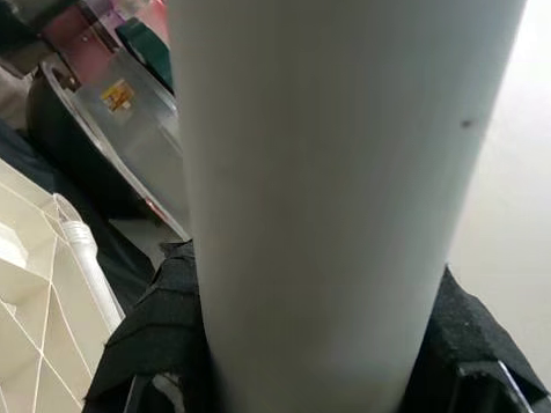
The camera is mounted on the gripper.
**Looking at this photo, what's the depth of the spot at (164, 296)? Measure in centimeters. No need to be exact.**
Approximately 7 cm.

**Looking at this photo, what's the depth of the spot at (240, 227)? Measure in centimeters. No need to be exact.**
Approximately 5 cm.

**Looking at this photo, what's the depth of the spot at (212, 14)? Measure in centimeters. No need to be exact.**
Approximately 4 cm.

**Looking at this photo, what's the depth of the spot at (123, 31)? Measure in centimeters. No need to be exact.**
Approximately 80 cm.

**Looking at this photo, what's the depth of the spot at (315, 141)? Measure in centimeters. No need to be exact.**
Approximately 5 cm.

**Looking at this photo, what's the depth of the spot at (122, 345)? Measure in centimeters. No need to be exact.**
Approximately 6 cm.

